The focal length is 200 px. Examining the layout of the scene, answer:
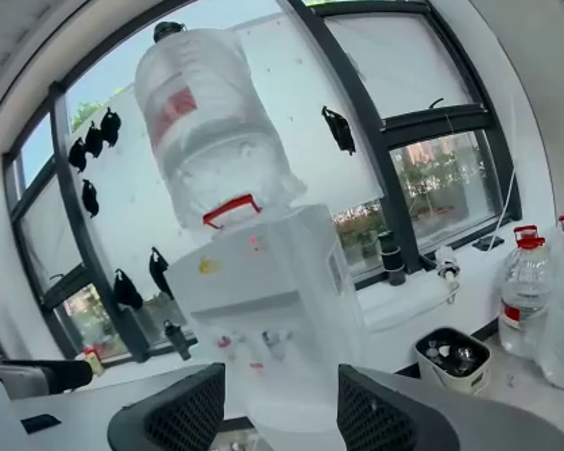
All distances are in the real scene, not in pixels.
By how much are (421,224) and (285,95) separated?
38.34 inches

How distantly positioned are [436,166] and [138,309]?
195.0cm

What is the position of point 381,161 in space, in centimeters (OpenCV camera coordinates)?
(45.6, -31.0, 91.3)

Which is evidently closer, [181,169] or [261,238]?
[261,238]

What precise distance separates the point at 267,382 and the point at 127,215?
3.817ft

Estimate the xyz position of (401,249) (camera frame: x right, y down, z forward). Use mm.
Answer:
(574, 95, 905)

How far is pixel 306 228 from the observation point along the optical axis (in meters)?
0.29

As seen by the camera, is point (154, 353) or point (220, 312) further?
point (154, 353)

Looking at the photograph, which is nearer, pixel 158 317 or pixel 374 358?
pixel 374 358

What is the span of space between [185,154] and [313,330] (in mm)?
358

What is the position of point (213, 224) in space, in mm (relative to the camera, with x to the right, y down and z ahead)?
(-124, -4, 365)

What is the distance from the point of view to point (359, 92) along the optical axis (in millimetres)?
913

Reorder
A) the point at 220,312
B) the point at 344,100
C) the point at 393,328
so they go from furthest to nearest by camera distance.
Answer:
the point at 344,100
the point at 393,328
the point at 220,312

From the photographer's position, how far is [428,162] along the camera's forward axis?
100.0 centimetres

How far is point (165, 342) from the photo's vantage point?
3.333ft

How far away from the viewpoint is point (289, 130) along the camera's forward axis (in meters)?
0.99

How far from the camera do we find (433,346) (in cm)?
62.2

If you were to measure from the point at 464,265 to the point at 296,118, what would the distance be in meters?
1.06

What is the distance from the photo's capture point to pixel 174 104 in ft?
1.09

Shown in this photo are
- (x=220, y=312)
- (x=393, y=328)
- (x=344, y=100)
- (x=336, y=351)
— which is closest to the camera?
(x=336, y=351)

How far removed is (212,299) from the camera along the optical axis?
319 mm

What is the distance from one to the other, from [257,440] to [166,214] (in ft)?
3.96

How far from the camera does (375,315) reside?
0.71m
